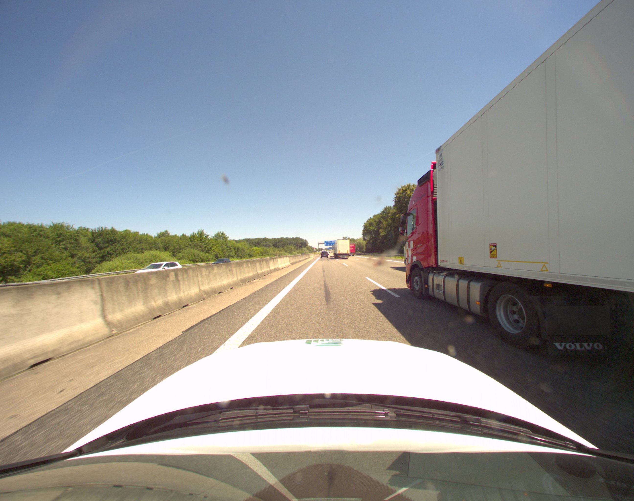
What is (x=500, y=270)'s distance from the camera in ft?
12.7

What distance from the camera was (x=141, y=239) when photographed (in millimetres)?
52904

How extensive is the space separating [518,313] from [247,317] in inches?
207

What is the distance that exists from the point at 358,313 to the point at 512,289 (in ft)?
10.0

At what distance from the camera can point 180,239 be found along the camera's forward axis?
77.3 m

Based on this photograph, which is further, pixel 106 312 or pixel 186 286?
pixel 186 286

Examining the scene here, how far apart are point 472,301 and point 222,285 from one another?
8.81 metres

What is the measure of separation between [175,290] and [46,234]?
54.7 metres

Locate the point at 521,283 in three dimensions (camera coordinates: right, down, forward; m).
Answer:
(3.52, 0.59, 4.18)

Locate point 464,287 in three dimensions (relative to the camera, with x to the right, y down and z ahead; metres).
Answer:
(3.02, 0.80, 4.99)

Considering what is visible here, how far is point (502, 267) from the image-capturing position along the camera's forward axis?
3.80 metres

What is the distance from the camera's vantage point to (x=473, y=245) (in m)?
4.52

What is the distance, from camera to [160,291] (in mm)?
6239

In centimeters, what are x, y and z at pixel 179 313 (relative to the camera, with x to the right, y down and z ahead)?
(-372, 167, 624)

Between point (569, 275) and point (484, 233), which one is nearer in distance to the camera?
point (569, 275)

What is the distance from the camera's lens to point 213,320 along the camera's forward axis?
5413mm

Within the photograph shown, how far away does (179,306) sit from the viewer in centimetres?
670

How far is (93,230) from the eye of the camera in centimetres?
4536

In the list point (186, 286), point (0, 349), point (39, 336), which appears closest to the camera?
point (0, 349)

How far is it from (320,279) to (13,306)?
10442 mm

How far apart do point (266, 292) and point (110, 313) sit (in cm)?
487

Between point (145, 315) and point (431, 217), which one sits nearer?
point (145, 315)

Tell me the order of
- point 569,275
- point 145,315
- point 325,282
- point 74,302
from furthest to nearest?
point 325,282 → point 145,315 → point 74,302 → point 569,275
